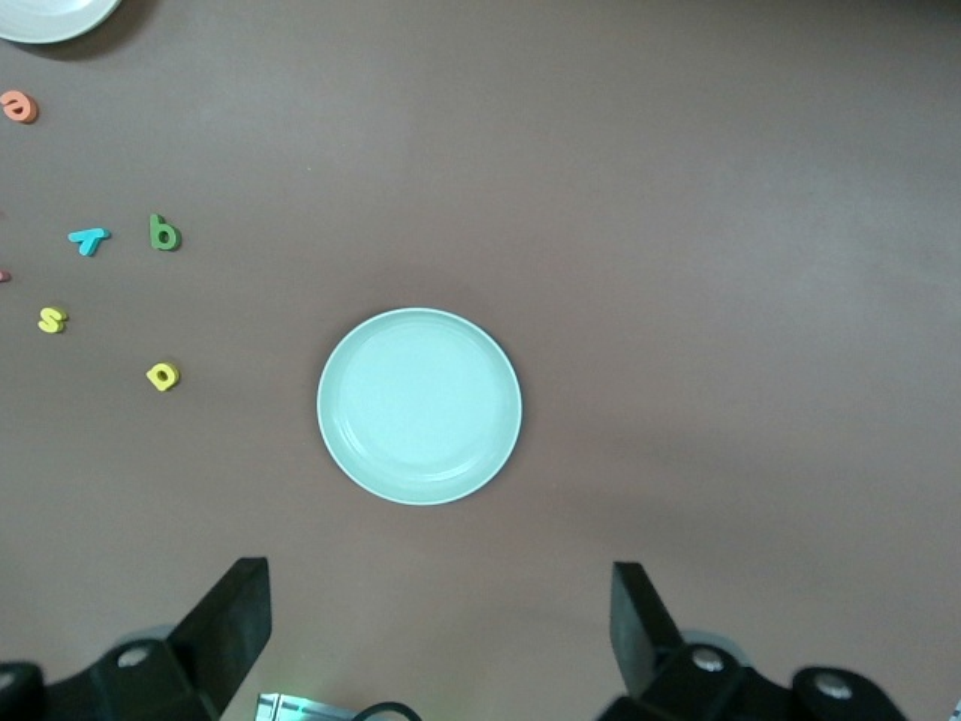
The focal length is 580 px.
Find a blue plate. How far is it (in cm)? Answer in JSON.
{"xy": [418, 394], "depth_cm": 58.1}
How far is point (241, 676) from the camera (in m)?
0.133
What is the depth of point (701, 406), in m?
0.585
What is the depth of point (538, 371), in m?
0.580
